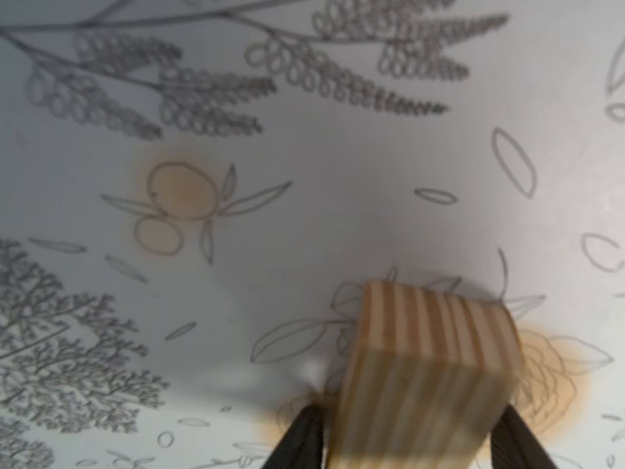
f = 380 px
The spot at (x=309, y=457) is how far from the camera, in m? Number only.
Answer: 0.087
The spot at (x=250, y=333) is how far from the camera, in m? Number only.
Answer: 0.089
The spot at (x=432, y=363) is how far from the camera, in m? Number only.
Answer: 0.067
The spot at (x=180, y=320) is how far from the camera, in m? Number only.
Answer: 0.090
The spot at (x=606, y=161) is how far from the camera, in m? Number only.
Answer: 0.051
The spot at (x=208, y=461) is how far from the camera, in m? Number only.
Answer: 0.122
